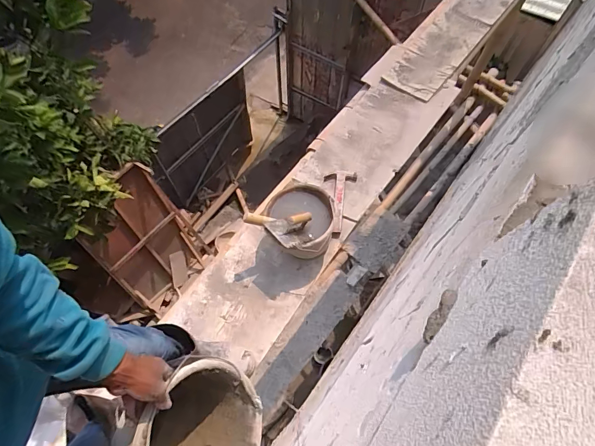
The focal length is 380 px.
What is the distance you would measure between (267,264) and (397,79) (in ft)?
3.222

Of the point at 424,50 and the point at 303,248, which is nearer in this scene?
the point at 303,248

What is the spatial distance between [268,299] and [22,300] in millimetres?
866

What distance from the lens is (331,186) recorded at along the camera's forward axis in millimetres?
1421

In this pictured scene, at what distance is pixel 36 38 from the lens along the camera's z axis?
6.089 ft

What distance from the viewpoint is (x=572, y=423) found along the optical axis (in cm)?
17.3

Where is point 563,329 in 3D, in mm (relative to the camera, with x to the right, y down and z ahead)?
(132, 53, 189)

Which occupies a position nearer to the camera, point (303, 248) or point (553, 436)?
point (553, 436)

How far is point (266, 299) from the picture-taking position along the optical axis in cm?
123.5

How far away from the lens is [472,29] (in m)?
1.696

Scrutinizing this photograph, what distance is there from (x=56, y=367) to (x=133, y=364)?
93mm

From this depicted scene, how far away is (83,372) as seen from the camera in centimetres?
47.8

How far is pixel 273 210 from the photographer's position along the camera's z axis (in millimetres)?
1280

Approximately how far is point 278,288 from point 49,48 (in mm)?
1719

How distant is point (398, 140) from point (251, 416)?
1.137m

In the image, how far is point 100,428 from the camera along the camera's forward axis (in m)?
0.868

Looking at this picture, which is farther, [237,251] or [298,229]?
[237,251]

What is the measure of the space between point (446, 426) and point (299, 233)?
992mm

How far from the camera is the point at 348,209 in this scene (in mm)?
1367

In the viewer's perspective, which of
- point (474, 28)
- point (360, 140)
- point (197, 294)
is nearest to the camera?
point (197, 294)

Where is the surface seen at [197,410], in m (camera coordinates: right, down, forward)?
(-0.220, 0.416, 0.845)

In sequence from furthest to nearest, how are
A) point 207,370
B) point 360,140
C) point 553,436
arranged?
point 360,140 > point 207,370 > point 553,436

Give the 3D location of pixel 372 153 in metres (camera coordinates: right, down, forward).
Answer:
(0.295, -0.274, 1.511)
